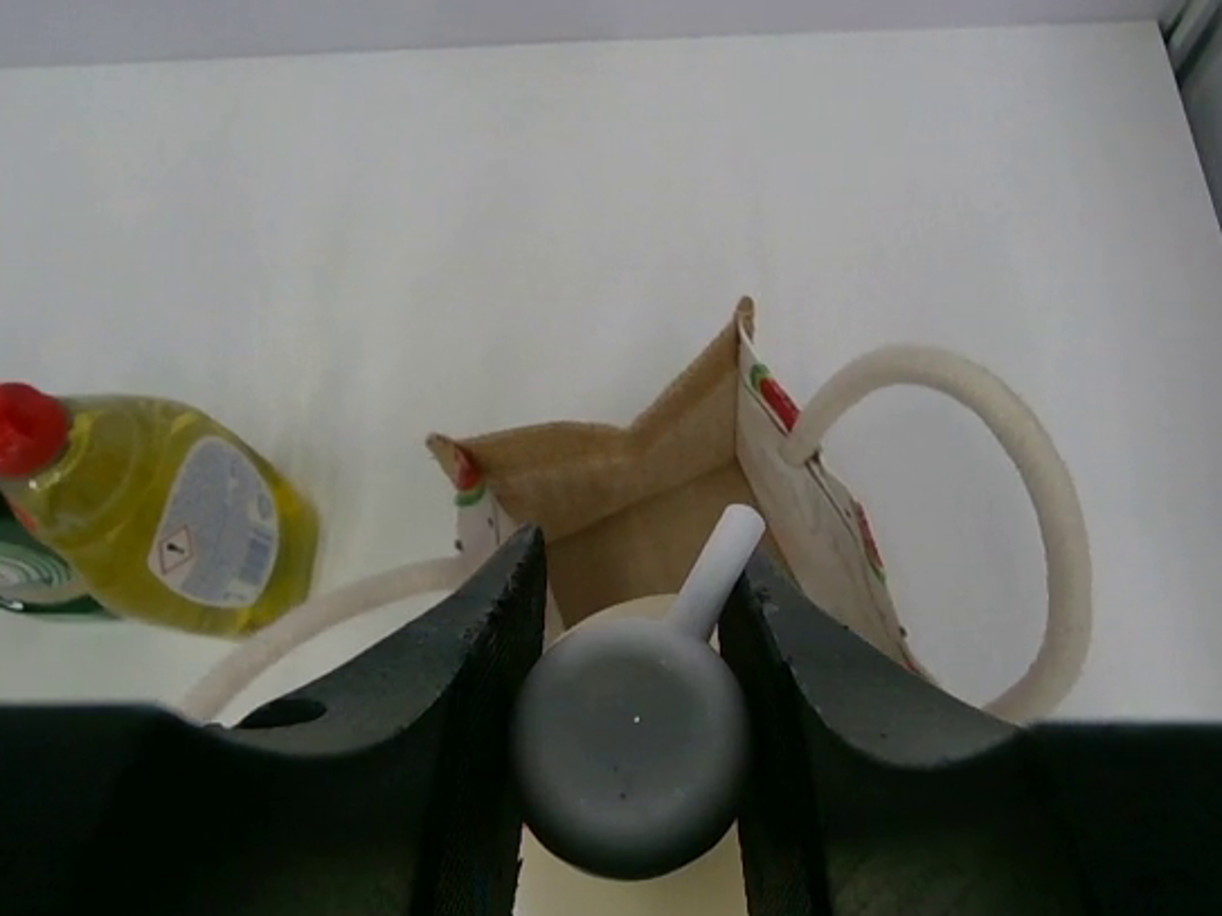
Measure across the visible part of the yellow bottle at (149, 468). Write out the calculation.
Real size ≈ 8.0 cm
Edges: (67, 559), (201, 413)
Size in pixels = √((201 - 67)² + (559 - 413)²) = 198 px
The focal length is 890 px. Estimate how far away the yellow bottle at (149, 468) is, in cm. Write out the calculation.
Depth = focal length × real size / size in pixels = 890 × 8.0 / 198 = 36.0 cm
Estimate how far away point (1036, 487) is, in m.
0.194
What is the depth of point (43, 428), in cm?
28.4
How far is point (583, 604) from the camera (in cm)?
44.3
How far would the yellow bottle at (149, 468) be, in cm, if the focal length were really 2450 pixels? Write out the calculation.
Depth = focal length × real size / size in pixels = 2450 × 8.0 / 198 = 99.0 cm
